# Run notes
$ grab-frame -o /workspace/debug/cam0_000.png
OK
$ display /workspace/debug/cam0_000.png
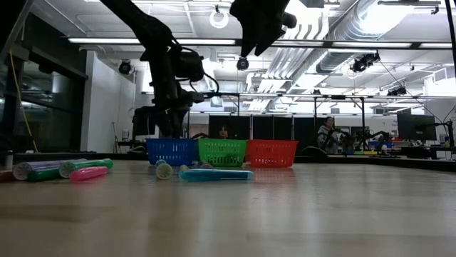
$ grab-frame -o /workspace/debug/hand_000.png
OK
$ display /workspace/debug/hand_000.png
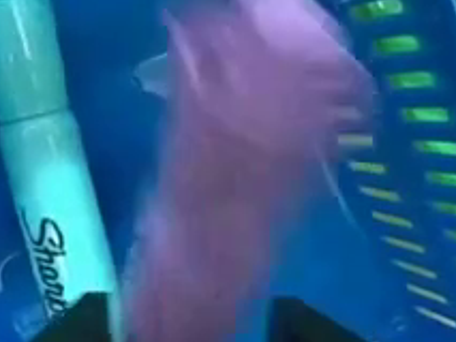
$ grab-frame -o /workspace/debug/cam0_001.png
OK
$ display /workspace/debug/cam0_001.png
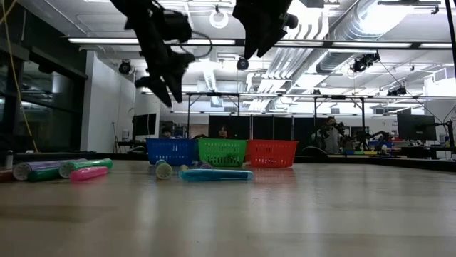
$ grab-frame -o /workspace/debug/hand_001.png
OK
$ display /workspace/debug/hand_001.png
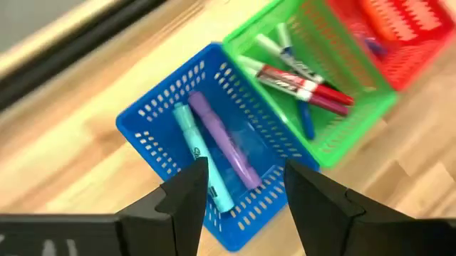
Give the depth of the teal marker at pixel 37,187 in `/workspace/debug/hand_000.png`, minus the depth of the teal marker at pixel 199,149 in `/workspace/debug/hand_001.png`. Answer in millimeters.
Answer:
-97
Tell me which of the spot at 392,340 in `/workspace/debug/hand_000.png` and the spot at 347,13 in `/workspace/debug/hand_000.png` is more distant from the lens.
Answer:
spot at 392,340 in `/workspace/debug/hand_000.png`
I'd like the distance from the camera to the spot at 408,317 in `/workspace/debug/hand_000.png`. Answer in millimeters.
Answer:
179
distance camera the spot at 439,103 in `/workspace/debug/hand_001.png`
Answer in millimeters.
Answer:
308
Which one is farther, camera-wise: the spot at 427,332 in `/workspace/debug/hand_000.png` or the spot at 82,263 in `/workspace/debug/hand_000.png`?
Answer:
spot at 427,332 in `/workspace/debug/hand_000.png`
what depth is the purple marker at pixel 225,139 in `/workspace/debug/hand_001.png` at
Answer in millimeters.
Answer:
238
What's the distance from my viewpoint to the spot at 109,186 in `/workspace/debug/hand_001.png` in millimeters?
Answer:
235
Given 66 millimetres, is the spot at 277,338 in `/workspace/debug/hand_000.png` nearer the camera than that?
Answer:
Nope.
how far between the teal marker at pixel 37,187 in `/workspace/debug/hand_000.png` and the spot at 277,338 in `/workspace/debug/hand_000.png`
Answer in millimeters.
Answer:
61
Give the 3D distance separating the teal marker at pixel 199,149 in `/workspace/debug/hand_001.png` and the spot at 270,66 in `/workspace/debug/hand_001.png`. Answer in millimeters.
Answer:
115
